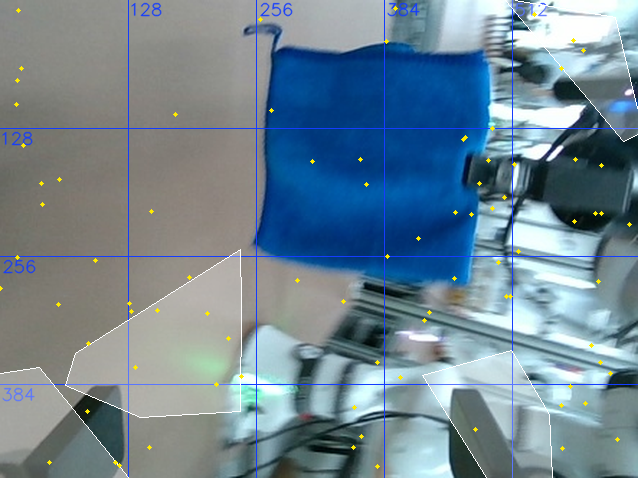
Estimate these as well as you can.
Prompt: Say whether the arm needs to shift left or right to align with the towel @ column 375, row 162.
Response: right

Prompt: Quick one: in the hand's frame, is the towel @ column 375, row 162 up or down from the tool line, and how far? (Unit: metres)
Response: 0.076 metres up

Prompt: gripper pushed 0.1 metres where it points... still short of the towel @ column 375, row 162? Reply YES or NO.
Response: YES

